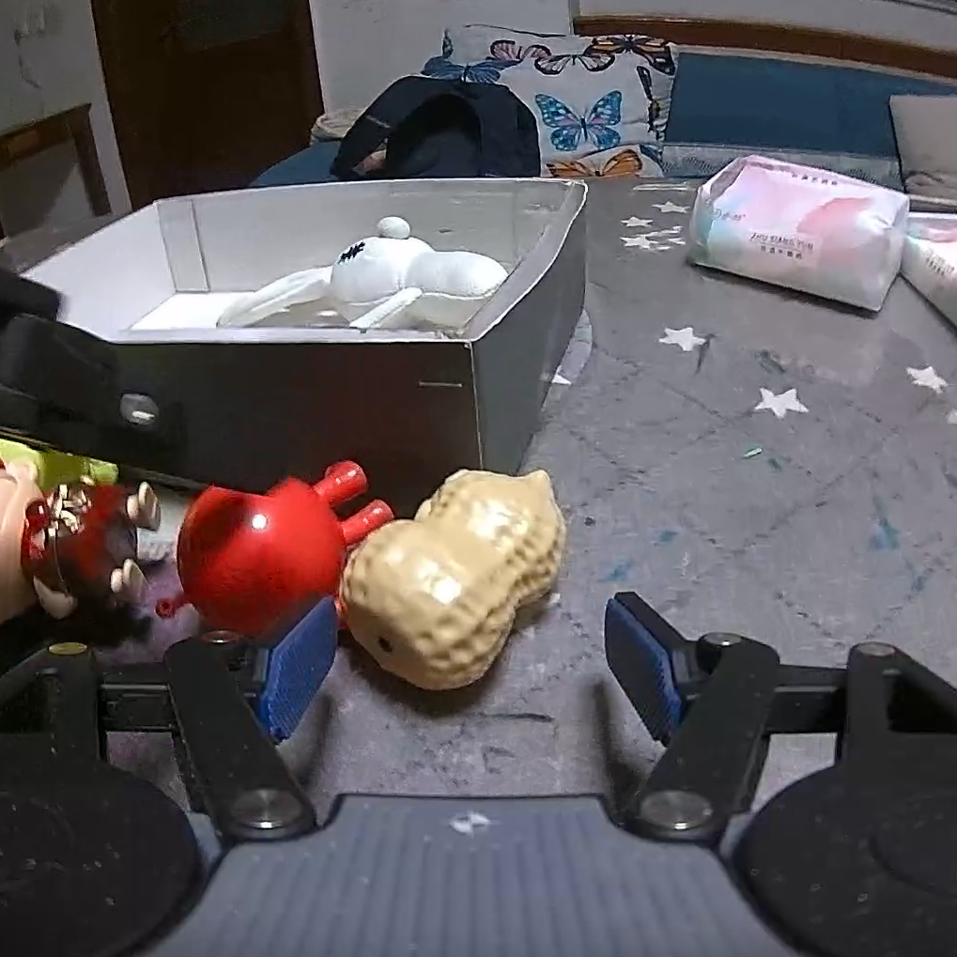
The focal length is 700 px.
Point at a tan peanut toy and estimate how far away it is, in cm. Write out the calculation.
Position in the image: (435, 589)
Edge pixels: (399, 520), (517, 610)
Apparent size = √((517 - 399)² + (610 - 520)²) = 148 px
Real size ≈ 3.6 cm
Distance = focal length · real size / apparent size = 700 · 3.6 / 148 = 17.0 cm
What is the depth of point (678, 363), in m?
0.309
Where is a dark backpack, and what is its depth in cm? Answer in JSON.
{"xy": [435, 127], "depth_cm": 132.0}
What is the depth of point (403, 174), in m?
1.360
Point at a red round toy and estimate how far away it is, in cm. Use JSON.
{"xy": [253, 555], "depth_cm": 16.8}
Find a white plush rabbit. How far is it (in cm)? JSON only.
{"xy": [388, 279], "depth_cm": 31.7}
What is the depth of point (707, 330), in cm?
33.4
